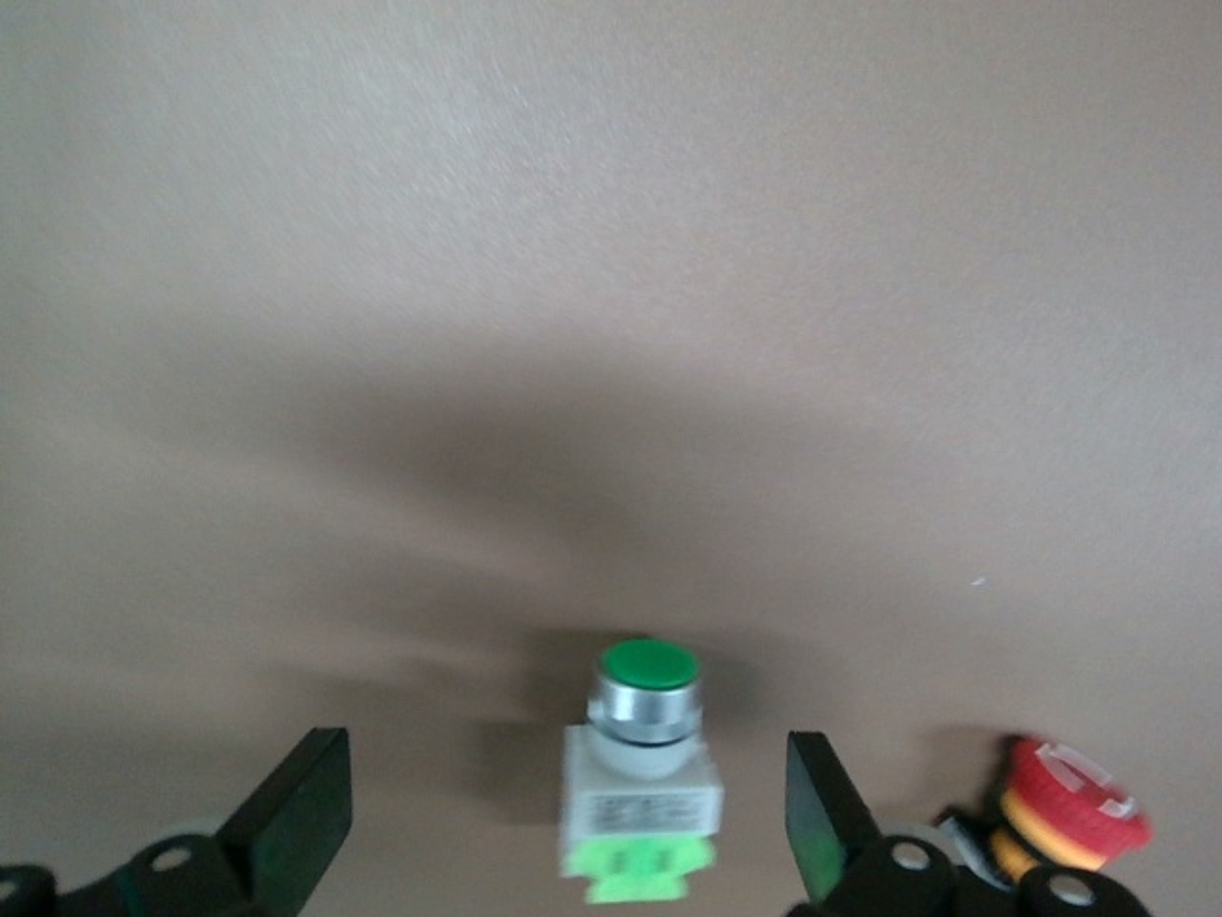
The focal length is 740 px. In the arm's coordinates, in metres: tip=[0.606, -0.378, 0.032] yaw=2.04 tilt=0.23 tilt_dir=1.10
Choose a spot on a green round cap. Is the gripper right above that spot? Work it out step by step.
Green round cap: at (650, 663)
Going straight down, the gripper lands at: (558, 656)
Gap right in the picture: about 0.023 m
Gap up in the picture: about 0.002 m
Picture right, in the arm's axes = (cos(yaw), sin(yaw)) = (cos(2.04), sin(2.04)) = (-0.452, 0.892)
Picture up, in the arm's axes = (-sin(yaw), cos(yaw)) = (-0.892, -0.452)
Move = gap right * picture right + gap up * picture up = 0.023 * (-0.452, 0.892) + 0.002 * (-0.892, -0.452) = (-0.012, 0.020) m
Target = tip + move = (0.606, -0.378) + (-0.012, 0.020) = (0.594, -0.358) m
Length of the move = sqrt((-0.012)^2 + 0.020^2) = 0.023 m
Lined up (within 0.02 m)? 0.023 >= 0.02, so no
